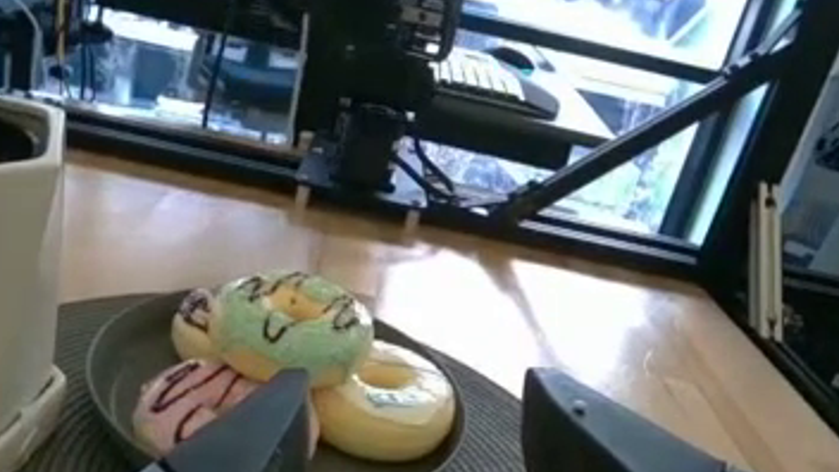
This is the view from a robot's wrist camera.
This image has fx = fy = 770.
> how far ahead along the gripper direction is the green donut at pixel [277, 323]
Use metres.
0.238 metres
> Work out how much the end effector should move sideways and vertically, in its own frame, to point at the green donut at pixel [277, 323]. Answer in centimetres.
4.6 centimetres to the left; 9.3 centimetres down
